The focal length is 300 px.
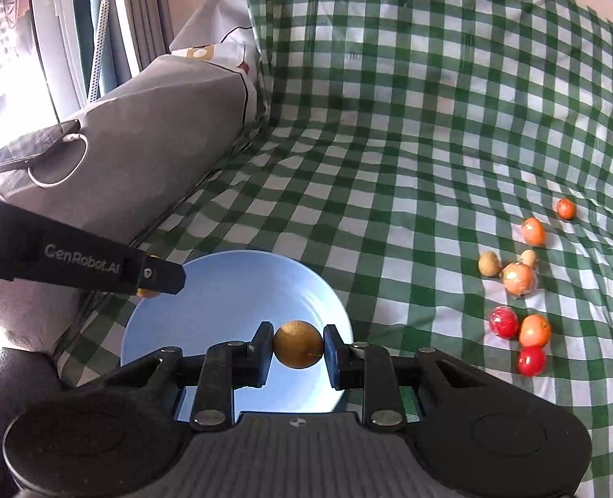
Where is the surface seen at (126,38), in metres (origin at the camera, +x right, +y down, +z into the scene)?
(-0.452, -0.547, 0.521)

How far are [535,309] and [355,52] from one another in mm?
508

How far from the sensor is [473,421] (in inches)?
1.94

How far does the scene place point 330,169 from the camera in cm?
45.0

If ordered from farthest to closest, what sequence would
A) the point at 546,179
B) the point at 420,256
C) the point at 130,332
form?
1. the point at 546,179
2. the point at 420,256
3. the point at 130,332

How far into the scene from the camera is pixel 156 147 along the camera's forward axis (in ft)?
1.055

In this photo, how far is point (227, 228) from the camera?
35.3 centimetres

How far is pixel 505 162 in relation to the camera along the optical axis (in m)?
0.459

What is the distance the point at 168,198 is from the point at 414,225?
320 millimetres

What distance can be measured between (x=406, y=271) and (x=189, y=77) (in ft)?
1.317

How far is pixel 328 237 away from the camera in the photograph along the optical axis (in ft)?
1.139

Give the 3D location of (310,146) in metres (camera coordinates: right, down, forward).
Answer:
(0.008, -0.179, 0.502)

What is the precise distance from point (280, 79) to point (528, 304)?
572 millimetres

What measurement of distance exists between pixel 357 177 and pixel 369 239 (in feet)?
0.429

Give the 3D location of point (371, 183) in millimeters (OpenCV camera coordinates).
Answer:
(94, -95, 423)

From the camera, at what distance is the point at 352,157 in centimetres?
47.6

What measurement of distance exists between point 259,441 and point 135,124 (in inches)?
14.43

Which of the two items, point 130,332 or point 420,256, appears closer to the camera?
point 130,332

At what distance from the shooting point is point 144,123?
0.305 meters

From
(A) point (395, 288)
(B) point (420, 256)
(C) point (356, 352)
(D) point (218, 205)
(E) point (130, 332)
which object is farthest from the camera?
(D) point (218, 205)

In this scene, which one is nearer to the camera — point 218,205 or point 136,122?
point 136,122

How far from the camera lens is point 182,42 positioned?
0.533 m

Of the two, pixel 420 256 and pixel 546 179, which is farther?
pixel 546 179
